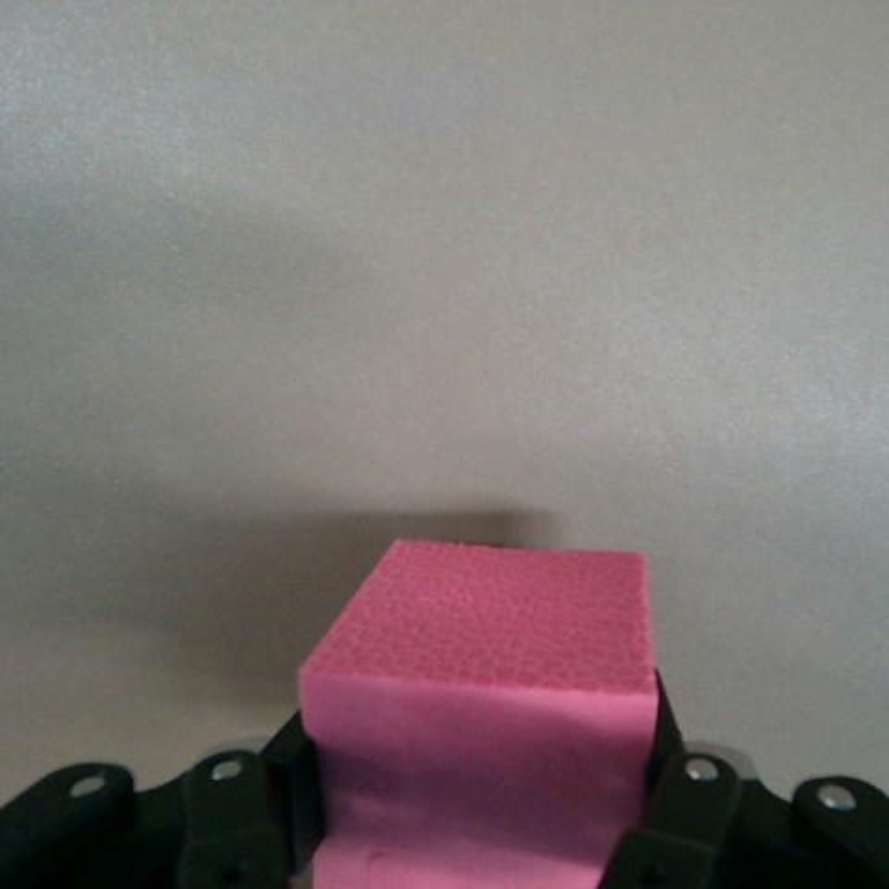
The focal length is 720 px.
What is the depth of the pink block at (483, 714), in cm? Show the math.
Physical size ≈ 5.9 cm
Edge pixels: (304, 714), (654, 714)
Apparent size = 654 - 304 = 350 px
Depth = focal length × physical size / apparent size = 720 × 5.9 / 350 = 12.1 cm
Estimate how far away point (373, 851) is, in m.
0.129
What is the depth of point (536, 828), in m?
0.124
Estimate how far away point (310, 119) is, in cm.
17.5
